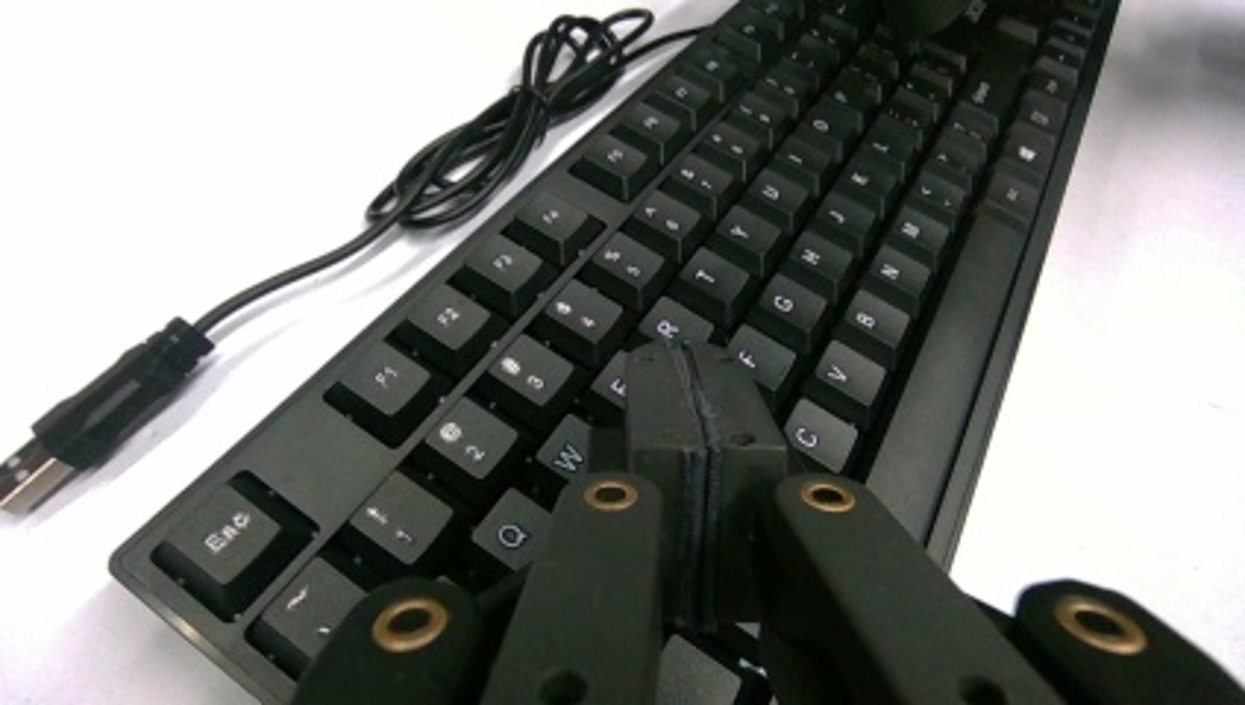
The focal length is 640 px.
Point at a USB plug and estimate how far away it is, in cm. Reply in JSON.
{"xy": [98, 418], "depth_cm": 12.8}
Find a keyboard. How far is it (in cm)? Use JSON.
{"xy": [797, 212], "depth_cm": 17.3}
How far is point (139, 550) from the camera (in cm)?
10.8
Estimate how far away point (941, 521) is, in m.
0.13
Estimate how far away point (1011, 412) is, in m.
0.17
